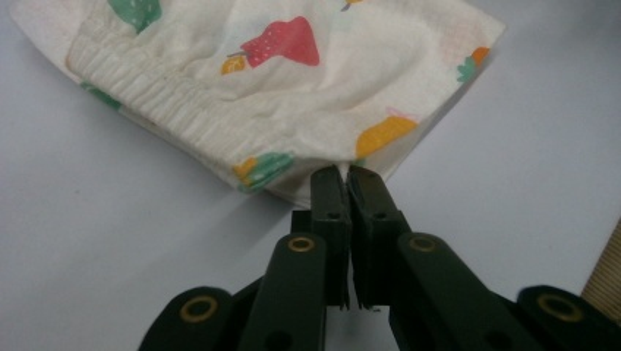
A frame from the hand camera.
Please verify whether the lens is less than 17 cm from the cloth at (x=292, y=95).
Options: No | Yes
Yes
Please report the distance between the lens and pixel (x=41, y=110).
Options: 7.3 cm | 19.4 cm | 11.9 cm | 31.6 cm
11.9 cm
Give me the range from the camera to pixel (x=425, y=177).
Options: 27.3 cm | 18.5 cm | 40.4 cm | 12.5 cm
12.5 cm
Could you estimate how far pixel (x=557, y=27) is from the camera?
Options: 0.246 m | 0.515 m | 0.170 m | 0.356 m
0.170 m
